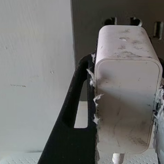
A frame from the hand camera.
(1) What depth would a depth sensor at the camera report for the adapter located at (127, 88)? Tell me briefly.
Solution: Close to 9.9 centimetres.
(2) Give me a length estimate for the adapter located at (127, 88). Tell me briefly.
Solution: around 7.0 centimetres
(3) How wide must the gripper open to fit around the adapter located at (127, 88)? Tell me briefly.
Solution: Looks like 2.8 centimetres.
